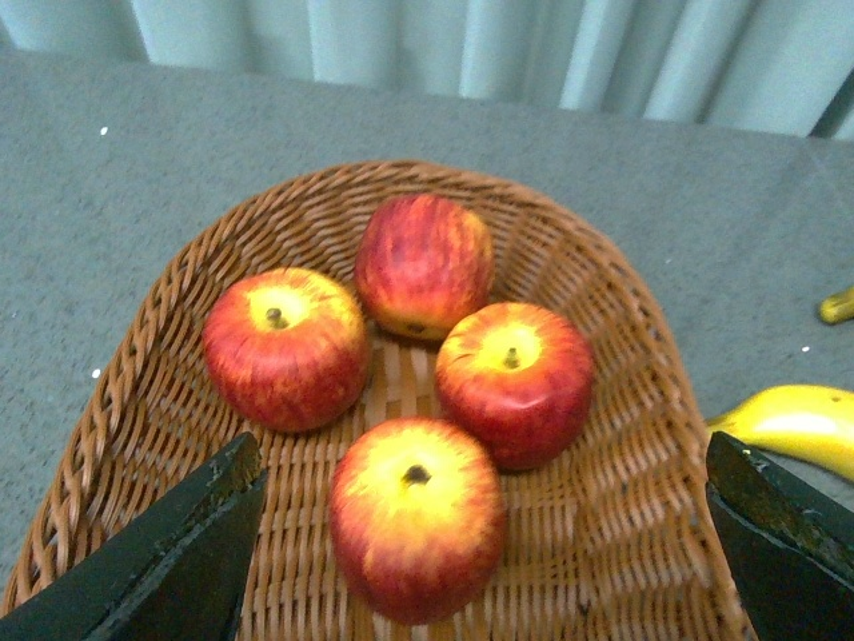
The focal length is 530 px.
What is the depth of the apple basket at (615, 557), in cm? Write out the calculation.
Physical size ≈ 24.3 cm
Edges: (92, 399), (695, 401)
Size in the image = √((695 - 92)² + (401 - 399)²) = 603 px
Depth = focal length × physical size / size in the image = 530 × 24.3 / 603 = 21.4 cm
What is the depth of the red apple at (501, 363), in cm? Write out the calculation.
Physical size ≈ 6.8 cm
Edges: (460, 323), (576, 435)
Size in the image = √((576 - 460)² + (435 - 323)²) = 161 px
Depth = focal length × physical size / size in the image = 530 × 6.8 / 161 = 22.4 cm
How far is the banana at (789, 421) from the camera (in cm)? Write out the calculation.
Physical size ≈ 3.7 cm
Edges: (779, 453), (802, 385)
Size in the image = √((802 - 779)² + (453 - 385)²) = 72 px
Depth = focal length × physical size / size in the image = 530 × 3.7 / 72 = 27.2 cm
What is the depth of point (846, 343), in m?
0.34
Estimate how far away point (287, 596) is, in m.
0.21
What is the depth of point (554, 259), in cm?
29.3
